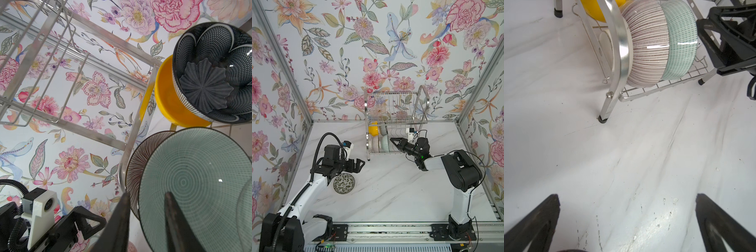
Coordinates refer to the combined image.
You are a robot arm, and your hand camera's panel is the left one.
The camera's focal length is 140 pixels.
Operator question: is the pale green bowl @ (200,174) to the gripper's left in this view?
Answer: No.
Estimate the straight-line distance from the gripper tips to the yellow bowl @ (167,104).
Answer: 0.125 m.
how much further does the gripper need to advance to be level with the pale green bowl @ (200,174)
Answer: 0.052 m.
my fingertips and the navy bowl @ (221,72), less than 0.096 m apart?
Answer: No.
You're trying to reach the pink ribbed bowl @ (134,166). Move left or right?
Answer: Left.
